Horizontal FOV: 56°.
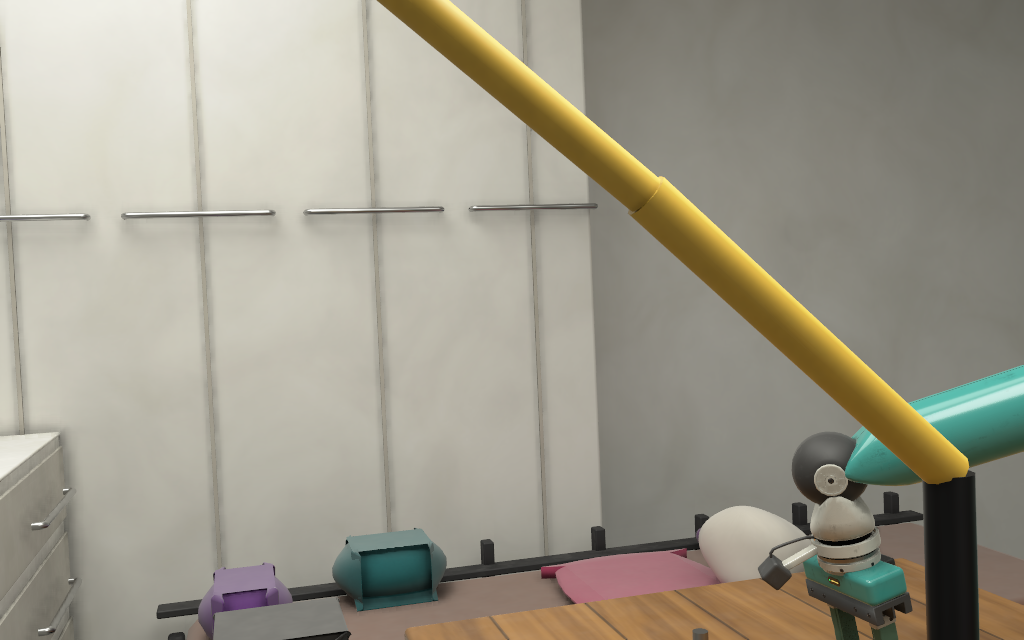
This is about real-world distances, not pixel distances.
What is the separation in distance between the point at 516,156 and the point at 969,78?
74.64 inches

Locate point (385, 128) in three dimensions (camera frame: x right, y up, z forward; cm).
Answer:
(-34.3, 51.9, 259.8)

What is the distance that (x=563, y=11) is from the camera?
8.955 feet

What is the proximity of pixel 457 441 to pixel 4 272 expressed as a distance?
1.226 m

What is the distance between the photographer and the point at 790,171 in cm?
331.5

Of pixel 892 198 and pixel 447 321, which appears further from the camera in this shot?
pixel 892 198

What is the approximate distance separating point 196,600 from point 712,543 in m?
1.268

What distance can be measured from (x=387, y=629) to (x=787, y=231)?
199.3cm

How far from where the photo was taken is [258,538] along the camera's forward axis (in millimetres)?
2532

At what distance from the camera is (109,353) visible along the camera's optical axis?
242.0 cm

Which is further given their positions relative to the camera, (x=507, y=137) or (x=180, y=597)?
(x=507, y=137)

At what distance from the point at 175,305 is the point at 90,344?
225mm

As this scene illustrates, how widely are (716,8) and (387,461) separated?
1865 mm

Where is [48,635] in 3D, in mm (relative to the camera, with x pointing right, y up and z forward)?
(-1022, -696, 2116)

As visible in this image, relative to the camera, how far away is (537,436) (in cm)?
273.8

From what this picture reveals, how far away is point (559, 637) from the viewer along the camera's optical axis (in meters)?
1.238

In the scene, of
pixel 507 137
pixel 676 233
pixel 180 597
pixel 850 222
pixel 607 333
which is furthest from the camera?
pixel 850 222

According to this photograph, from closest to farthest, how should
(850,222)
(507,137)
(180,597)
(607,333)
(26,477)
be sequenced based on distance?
(26,477) → (180,597) → (507,137) → (607,333) → (850,222)

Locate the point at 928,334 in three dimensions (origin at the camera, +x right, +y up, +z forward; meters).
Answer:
(1.514, -0.053, 3.487)

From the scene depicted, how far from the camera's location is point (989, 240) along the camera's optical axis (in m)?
3.551

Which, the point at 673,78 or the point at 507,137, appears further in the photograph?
the point at 673,78

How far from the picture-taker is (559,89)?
2.732 m

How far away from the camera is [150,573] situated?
2.459 meters
